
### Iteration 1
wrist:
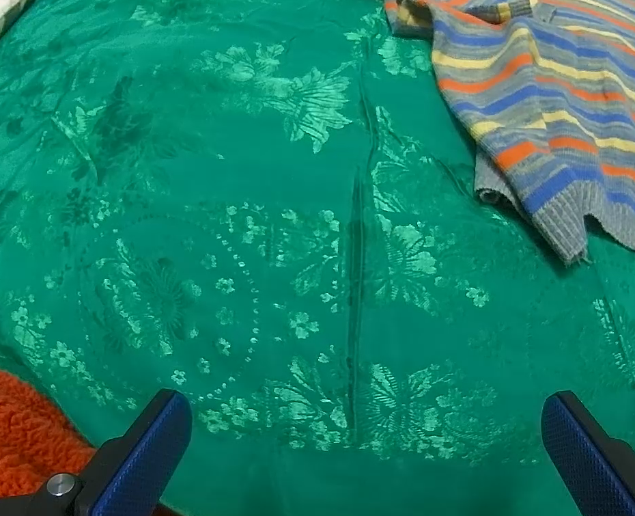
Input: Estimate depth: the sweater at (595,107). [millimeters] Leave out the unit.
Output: 237
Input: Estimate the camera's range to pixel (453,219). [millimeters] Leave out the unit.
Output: 202

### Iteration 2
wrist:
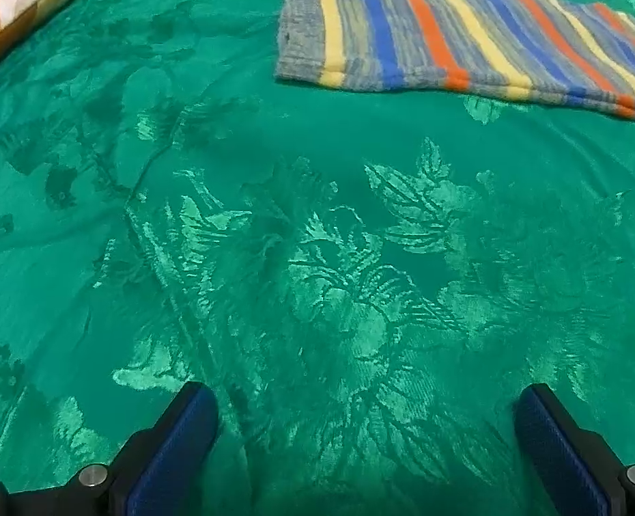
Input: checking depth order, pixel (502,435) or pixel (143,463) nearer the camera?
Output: pixel (143,463)
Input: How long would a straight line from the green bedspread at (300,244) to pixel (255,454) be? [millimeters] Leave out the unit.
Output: 64
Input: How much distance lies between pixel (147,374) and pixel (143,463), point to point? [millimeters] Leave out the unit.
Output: 42

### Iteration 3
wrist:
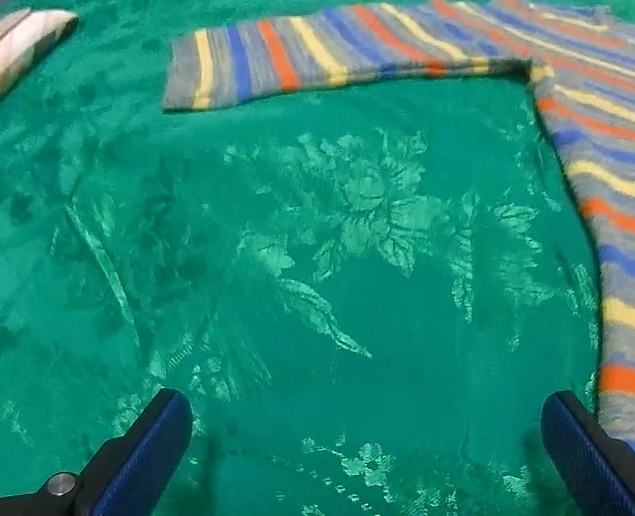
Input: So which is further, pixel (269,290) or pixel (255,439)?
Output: pixel (269,290)

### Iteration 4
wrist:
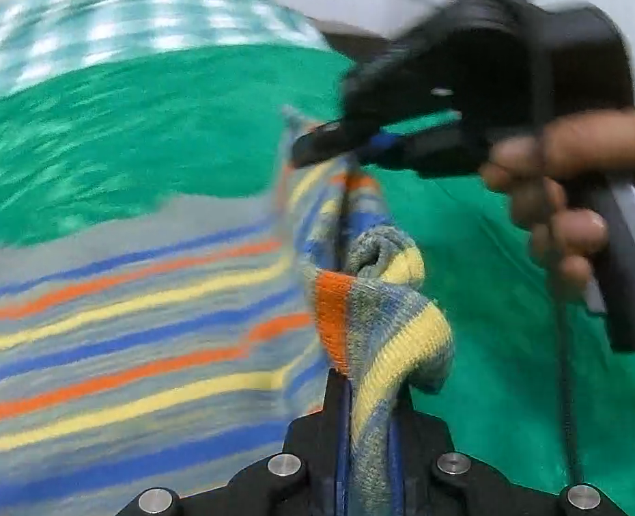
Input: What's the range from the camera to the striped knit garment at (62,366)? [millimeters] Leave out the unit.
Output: 172
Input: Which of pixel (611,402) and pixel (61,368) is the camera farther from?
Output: pixel (611,402)
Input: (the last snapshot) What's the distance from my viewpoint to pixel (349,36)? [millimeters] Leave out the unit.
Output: 1353
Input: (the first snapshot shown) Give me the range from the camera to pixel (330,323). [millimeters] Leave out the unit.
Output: 185
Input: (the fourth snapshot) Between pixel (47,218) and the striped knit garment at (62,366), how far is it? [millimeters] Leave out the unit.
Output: 194
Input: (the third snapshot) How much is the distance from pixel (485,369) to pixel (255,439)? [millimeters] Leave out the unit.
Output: 79
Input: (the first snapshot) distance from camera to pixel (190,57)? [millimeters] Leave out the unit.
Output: 276
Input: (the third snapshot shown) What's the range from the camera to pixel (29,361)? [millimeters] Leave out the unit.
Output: 141
